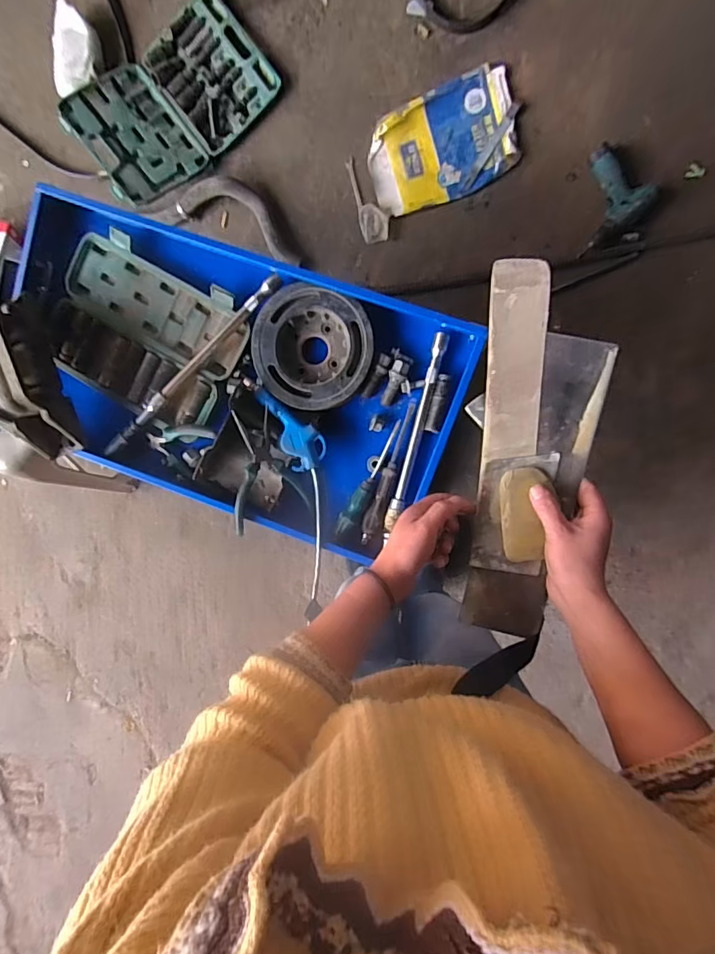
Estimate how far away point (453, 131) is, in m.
1.182
